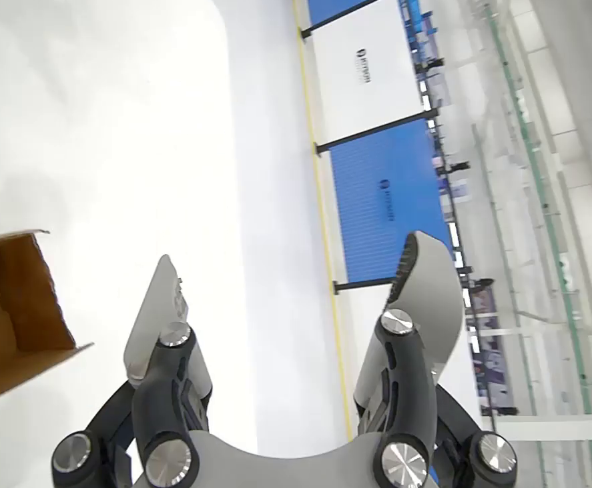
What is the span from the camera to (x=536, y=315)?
144.08 inches

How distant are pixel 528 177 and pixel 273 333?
378.3cm

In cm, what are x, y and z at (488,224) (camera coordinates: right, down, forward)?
(236.7, -23.0, 394.9)

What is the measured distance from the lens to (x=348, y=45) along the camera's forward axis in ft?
10.743

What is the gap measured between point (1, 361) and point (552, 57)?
5.359m

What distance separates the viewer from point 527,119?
3.827 meters

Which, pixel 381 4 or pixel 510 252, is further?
pixel 510 252

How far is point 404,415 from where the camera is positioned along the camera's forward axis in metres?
0.067

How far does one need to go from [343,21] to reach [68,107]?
12.415ft

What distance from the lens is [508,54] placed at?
3921 mm

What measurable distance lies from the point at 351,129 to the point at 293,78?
724 mm

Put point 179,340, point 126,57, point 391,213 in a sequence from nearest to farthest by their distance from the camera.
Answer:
point 179,340
point 126,57
point 391,213

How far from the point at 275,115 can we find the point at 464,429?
2613mm

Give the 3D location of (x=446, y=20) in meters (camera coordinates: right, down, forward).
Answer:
(1.914, -2.907, 4.034)

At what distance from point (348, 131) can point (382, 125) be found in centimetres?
34.7

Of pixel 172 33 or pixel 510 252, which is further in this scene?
pixel 510 252

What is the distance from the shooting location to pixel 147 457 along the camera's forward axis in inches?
2.41

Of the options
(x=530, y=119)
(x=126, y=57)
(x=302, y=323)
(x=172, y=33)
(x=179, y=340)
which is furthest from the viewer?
(x=530, y=119)

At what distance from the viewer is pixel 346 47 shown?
3285 mm

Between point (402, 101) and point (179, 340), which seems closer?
point (179, 340)

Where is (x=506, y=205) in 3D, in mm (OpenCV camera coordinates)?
(2576, -464, 3895)

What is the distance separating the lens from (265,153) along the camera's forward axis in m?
2.205

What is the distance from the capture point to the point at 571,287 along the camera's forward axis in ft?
11.581
